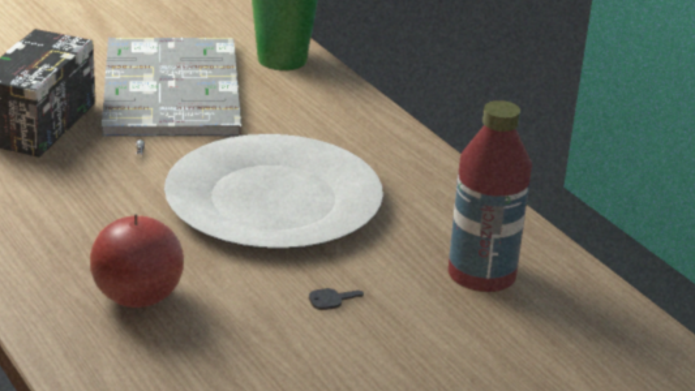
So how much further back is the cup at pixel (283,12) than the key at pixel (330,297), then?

1.1 ft.

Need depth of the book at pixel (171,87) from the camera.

5.3 ft.

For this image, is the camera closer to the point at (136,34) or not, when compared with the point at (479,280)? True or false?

False.

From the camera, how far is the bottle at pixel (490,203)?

4.2 ft.

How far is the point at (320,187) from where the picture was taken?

4.8 ft.

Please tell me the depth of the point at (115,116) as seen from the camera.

5.1 ft.

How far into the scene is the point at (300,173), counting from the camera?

4.9 ft.

